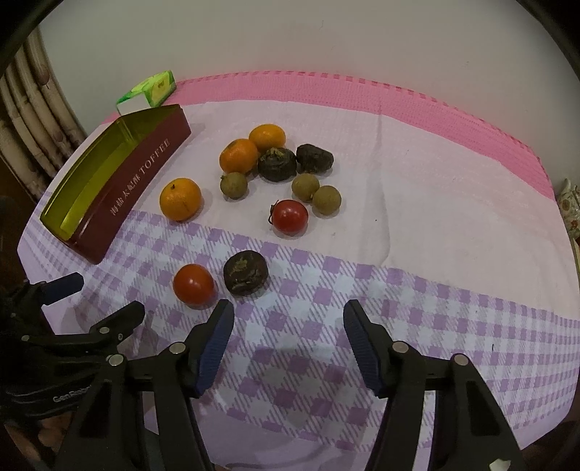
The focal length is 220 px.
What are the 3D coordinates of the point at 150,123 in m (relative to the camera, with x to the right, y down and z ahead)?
(-0.231, -0.206, 0.278)

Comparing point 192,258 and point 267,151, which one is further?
point 267,151

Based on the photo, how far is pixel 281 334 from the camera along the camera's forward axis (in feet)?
0.49

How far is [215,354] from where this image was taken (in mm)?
83

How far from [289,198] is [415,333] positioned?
0.16 metres

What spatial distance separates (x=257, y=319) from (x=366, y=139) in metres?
0.24

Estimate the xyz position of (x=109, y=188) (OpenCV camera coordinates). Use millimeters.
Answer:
(-191, -62, 175)

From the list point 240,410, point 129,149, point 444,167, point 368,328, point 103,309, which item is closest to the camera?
point 368,328

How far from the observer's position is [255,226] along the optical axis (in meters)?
0.19

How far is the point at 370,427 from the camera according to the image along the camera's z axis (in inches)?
4.27

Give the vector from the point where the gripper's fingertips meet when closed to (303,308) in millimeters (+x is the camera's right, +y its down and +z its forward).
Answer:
(9, 8, 27)

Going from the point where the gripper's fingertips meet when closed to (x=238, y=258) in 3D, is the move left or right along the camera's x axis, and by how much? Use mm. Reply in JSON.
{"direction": "left", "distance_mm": 37}

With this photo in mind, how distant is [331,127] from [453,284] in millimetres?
234

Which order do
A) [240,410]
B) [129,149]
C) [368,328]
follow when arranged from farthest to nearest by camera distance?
[129,149] > [240,410] > [368,328]

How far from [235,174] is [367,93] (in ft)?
1.01

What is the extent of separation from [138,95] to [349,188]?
0.47 meters

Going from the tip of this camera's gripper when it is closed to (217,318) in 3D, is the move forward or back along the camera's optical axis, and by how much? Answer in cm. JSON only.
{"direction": "back", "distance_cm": 3.3}

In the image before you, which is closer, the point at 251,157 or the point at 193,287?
the point at 193,287

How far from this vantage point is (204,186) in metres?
0.22

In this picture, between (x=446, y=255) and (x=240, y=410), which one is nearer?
(x=240, y=410)

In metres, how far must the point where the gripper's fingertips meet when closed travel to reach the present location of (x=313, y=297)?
0.04

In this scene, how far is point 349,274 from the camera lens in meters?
0.17

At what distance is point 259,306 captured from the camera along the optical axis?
159mm

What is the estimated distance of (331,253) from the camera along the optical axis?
17.7cm

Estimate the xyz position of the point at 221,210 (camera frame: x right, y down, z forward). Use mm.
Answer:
(-64, -34, 203)

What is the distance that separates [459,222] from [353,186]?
123 millimetres

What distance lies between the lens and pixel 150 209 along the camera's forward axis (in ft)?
0.69
